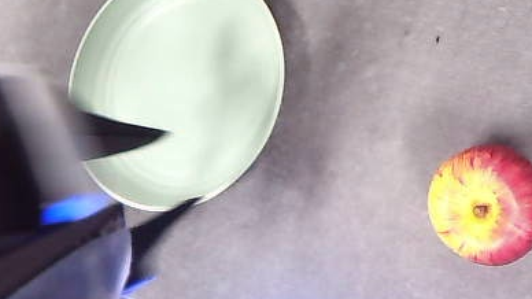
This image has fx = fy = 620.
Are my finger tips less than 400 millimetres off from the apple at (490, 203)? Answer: Yes.
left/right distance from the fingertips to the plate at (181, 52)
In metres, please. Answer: Roughly 0.139 metres to the left for the plate at (181, 52).
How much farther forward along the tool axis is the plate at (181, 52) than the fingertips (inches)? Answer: Approximately 15.0 inches.
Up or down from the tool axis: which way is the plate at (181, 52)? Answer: For pointing at the plate at (181, 52), the required vertical shift in the gripper's own frame is down.
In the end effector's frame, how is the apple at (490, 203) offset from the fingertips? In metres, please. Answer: The fingertips will meet the apple at (490, 203) after a gripper-frame move of 0.081 metres to the right, 0.109 metres down and 0.192 metres forward.
